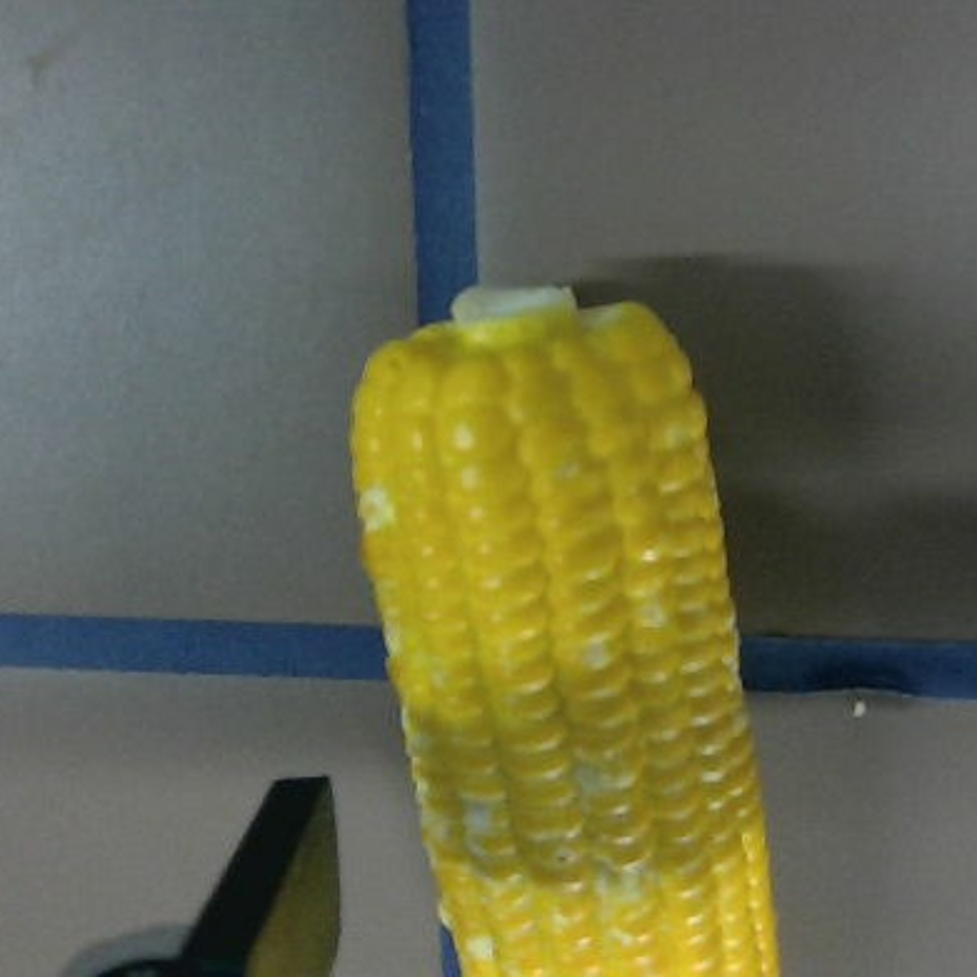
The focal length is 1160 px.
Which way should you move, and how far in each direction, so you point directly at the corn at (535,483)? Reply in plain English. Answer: To line the gripper up with the corn at (535,483), it should move 1.9 cm left and 4.8 cm up.
